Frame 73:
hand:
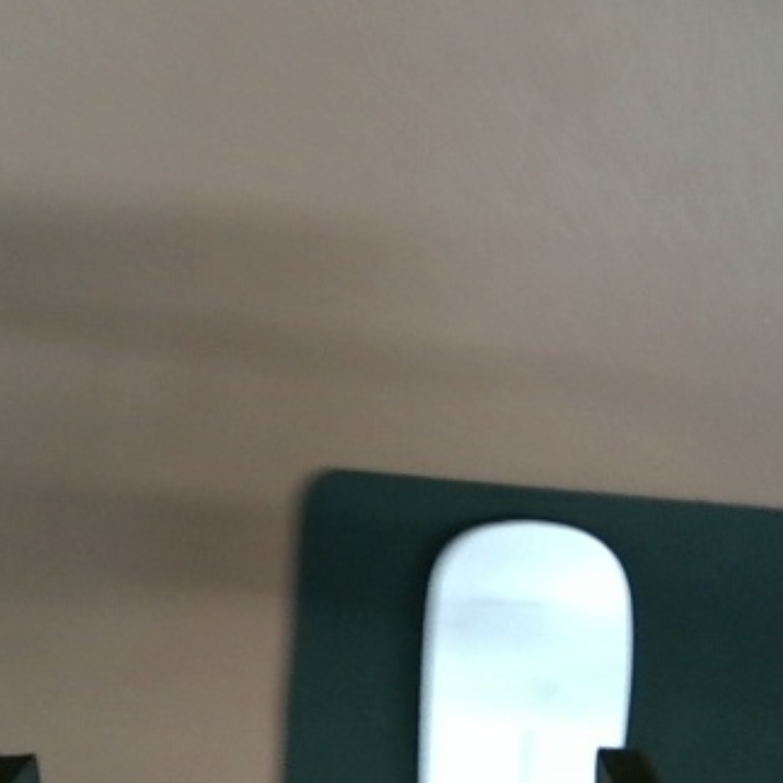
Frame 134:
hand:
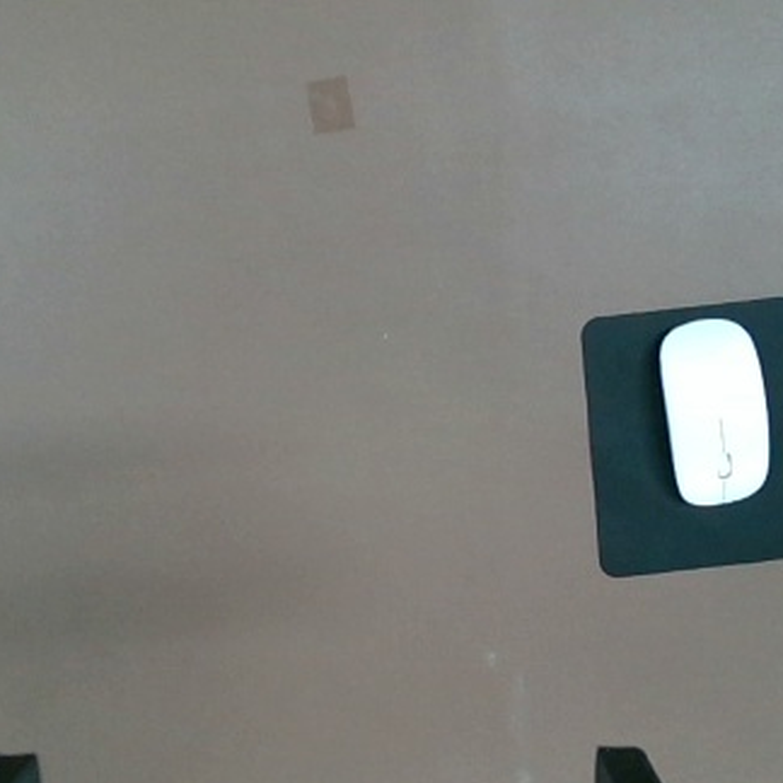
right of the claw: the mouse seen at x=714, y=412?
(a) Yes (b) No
(a)
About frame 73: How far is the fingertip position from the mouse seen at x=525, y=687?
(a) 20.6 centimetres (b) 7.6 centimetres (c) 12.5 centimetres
(c)
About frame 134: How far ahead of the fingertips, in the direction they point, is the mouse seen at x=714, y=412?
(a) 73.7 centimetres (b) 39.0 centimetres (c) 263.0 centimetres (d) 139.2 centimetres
(b)
